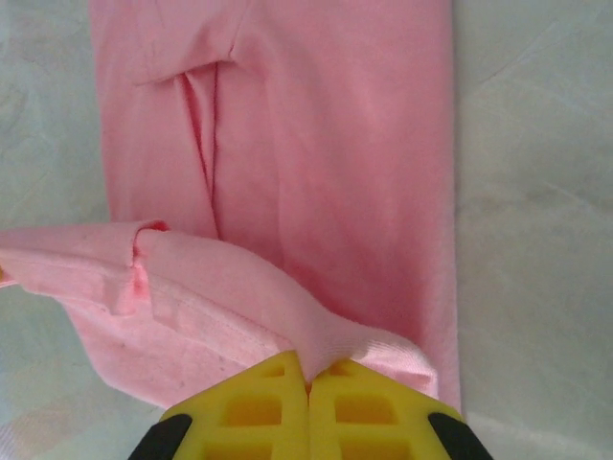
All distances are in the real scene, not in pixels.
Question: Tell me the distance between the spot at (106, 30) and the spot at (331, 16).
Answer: about 16.2 centimetres

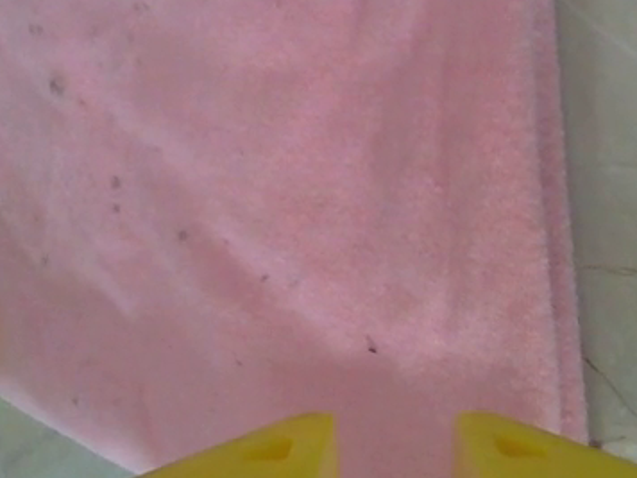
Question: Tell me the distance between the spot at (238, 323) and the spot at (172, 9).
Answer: about 7.0 centimetres

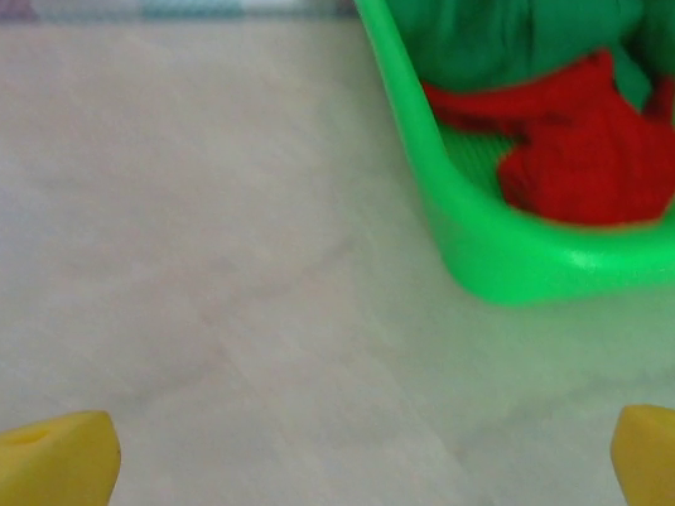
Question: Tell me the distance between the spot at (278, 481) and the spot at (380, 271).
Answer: about 11.9 centimetres

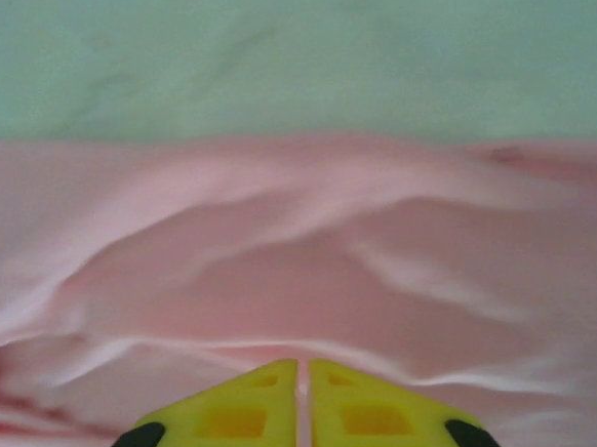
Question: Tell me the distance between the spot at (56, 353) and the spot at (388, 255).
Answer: about 14.5 centimetres

